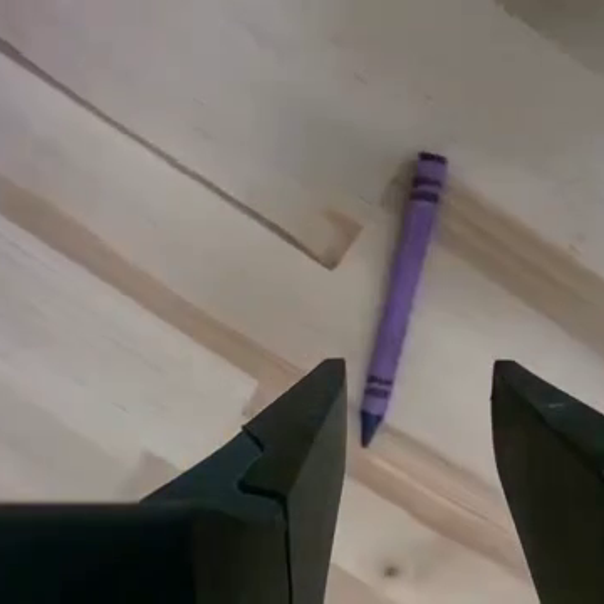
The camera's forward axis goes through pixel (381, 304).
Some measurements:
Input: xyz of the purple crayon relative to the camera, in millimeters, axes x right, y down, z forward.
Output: (16, -37, 155)
